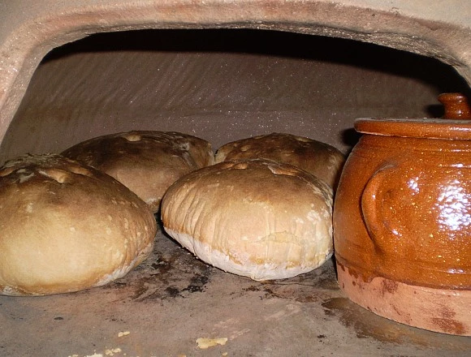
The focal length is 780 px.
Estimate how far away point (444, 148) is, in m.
0.924
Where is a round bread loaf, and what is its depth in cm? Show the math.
Pixel: (252, 218)
Opposite edges: (162, 205), (331, 230)
Apparent size = sqrt((331 - 162)^2 + (230 - 205)^2) = 171 px
Actual size ≈ 23.6 cm
Distance from the camera = focal length * actual size / apparent size = 780 * 23.6 / 171 = 107.6 cm
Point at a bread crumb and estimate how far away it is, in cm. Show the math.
Pixel: (210, 342)
Opposite edges: (197, 343), (226, 340)
Apparent size = sqrt((226 - 197)^2 + (343 - 340)^2) = 29 px
Actual size ≈ 3.5 cm
Distance from the camera = focal length * actual size / apparent size = 780 * 3.5 / 29 = 94.1 cm
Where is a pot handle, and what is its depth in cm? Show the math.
Pixel: (376, 205)
Opposite edges: (375, 245), (379, 169)
Apparent size = sqrt((379 - 375)^2 + (245 - 169)^2) = 76 px
Actual size ≈ 9.2 cm
Distance from the camera = focal length * actual size / apparent size = 780 * 9.2 / 76 = 94.4 cm
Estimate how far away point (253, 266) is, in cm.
105.7
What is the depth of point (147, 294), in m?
1.060
